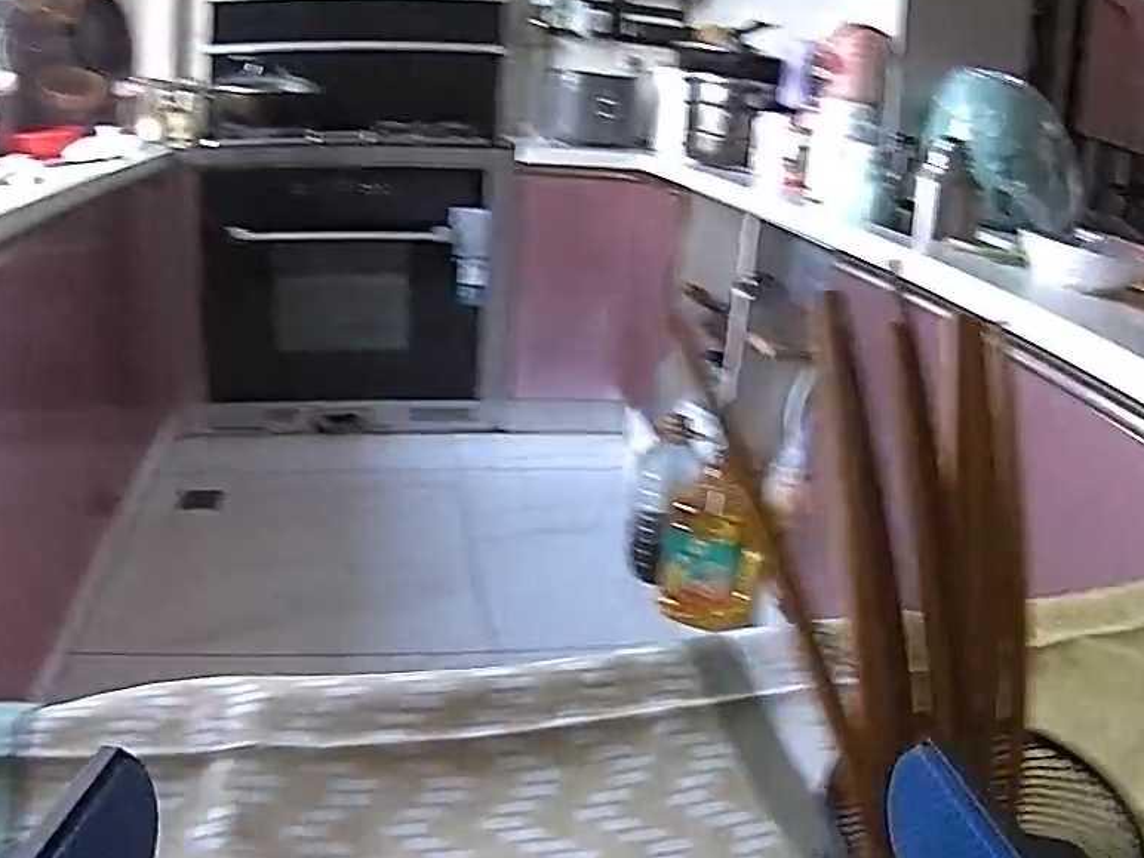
[INFO] the oven seen at (338, 291) width: 0.7 meters.
